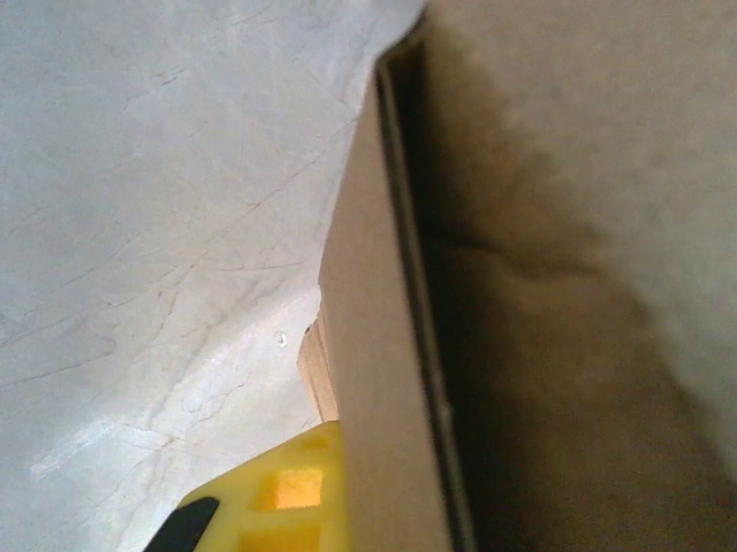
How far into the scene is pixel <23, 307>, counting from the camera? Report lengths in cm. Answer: 20.4 centimetres
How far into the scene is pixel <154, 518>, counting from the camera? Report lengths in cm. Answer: 26.5 centimetres
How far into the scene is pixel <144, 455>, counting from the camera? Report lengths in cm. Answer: 25.4 centimetres
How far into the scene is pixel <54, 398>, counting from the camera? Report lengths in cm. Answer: 21.9 centimetres
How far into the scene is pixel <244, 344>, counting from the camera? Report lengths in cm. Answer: 28.5 centimetres
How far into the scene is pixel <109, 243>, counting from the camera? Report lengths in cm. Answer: 22.3 centimetres
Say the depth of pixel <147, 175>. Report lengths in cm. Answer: 22.9 centimetres
